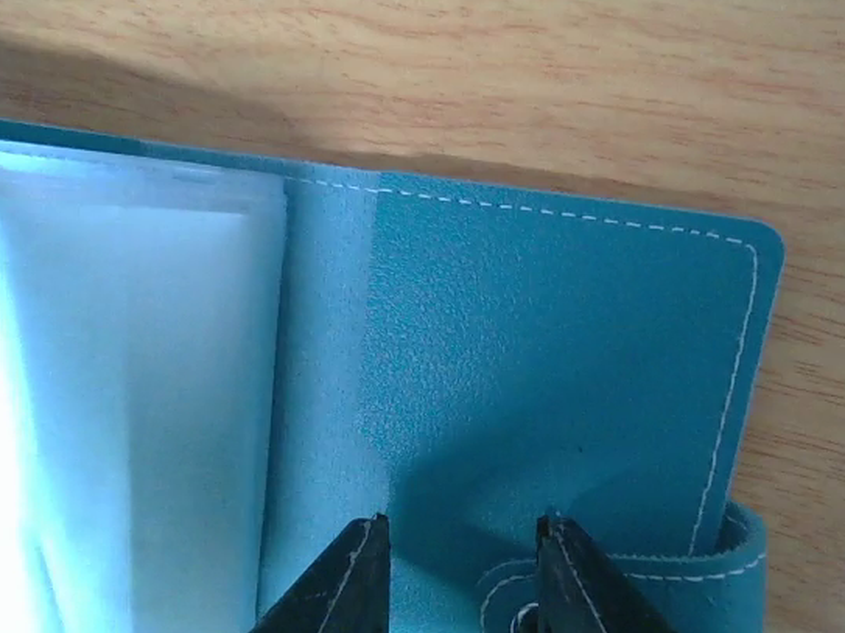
Q1. Compute the distance between the fingertips and the card holder at pixel (492,355). (in millimetres) Return JSON.
A1. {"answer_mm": 31}

